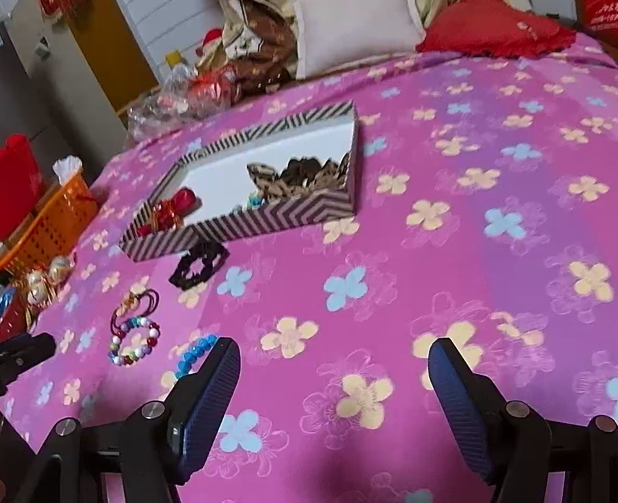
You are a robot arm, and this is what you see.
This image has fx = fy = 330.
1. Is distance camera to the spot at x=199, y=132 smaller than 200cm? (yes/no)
Yes
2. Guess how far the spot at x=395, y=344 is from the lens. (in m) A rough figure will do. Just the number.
0.21
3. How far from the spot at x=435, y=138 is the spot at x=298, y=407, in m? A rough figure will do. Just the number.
0.34
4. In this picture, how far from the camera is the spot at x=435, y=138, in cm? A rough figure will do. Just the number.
37
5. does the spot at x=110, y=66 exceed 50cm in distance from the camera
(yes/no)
Yes
